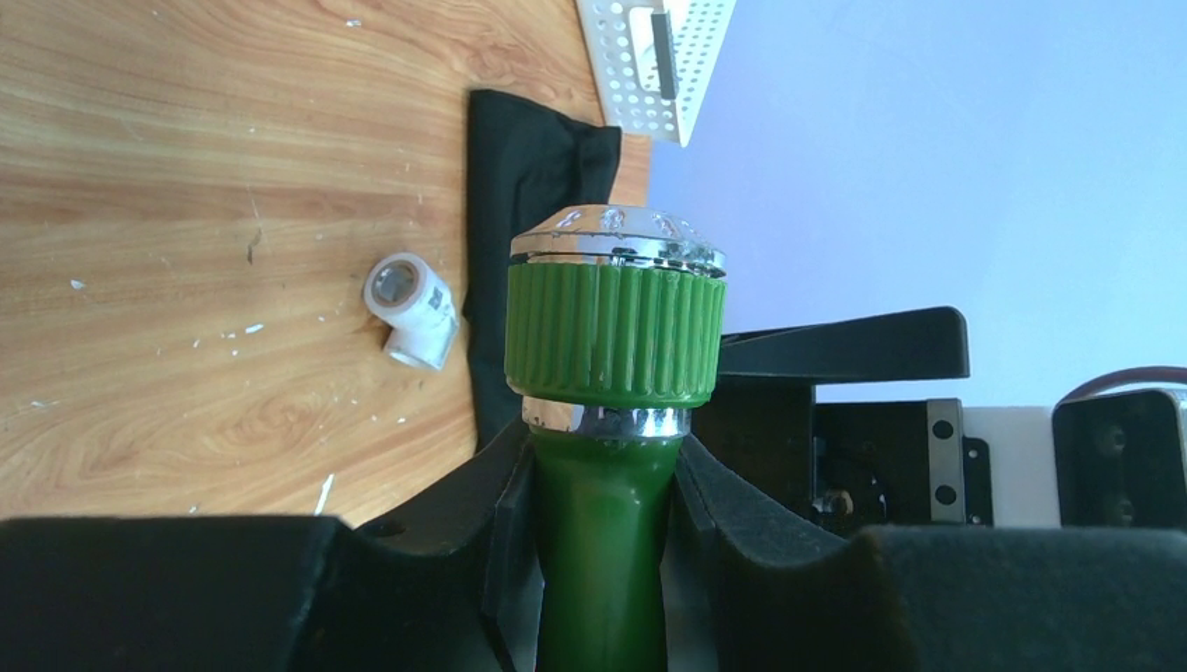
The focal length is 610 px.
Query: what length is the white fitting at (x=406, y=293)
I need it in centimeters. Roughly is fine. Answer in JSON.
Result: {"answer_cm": 7}
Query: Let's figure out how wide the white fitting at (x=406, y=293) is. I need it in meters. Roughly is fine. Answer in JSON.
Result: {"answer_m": 0.04}
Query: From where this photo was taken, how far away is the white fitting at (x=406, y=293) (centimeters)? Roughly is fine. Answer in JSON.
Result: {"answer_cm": 32}
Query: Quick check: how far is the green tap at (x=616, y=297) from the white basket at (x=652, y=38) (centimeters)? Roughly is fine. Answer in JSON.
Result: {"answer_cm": 47}
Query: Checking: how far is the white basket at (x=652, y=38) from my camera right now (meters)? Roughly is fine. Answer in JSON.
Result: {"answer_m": 0.49}
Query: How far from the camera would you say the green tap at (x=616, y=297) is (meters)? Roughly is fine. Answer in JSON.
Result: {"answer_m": 0.09}
